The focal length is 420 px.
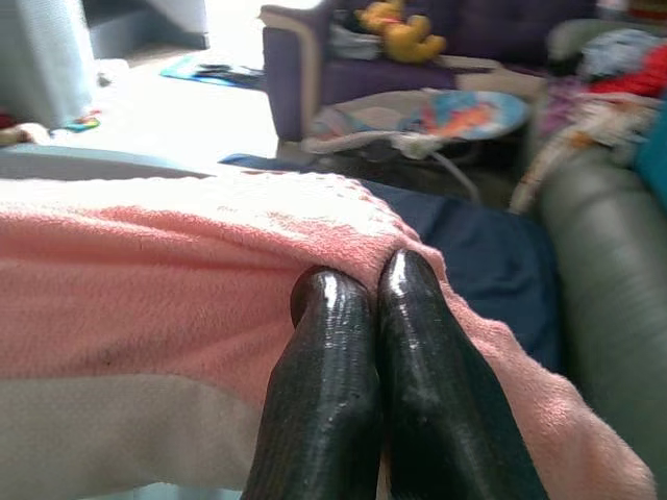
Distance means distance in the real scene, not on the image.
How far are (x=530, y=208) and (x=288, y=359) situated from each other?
1.116m

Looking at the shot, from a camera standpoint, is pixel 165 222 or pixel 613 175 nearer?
pixel 165 222

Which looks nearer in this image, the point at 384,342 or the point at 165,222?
the point at 384,342

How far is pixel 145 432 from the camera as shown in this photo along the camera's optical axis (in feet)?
0.342

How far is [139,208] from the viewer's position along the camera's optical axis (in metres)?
0.114

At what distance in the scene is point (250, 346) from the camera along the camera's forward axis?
0.330 feet

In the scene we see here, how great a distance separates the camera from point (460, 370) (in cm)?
6.0

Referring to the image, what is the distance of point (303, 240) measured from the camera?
3.60 inches

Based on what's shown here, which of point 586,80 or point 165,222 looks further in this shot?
point 586,80

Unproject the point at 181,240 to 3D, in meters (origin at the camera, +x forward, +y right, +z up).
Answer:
(0.105, -0.037, 0.001)

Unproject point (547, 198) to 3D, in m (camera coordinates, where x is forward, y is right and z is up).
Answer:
(0.978, 0.497, 0.110)

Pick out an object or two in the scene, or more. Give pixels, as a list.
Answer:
- purple armchair (344,64)
- yellow soft toy (400,30)

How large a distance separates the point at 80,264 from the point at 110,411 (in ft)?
0.122

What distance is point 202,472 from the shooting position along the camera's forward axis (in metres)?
0.105

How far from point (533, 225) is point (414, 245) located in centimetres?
102.0

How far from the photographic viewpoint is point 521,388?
10.5 cm

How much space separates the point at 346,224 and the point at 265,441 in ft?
0.166

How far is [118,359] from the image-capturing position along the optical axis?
0.335ft
